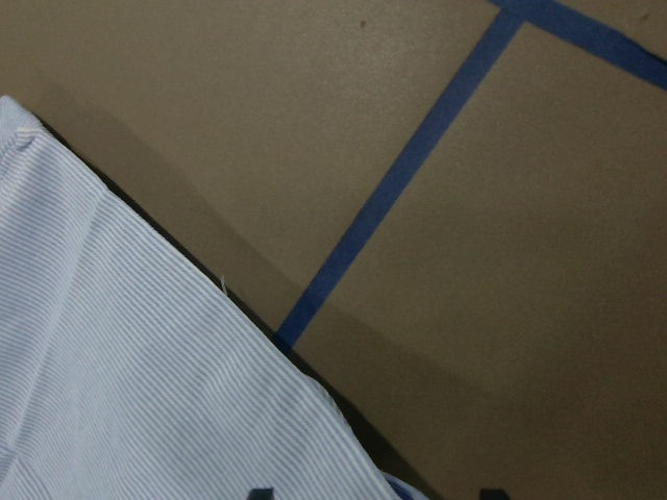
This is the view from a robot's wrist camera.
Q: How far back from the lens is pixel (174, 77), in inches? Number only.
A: 9.7
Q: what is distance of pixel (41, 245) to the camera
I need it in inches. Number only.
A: 11.0
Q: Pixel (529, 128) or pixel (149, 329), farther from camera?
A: pixel (149, 329)
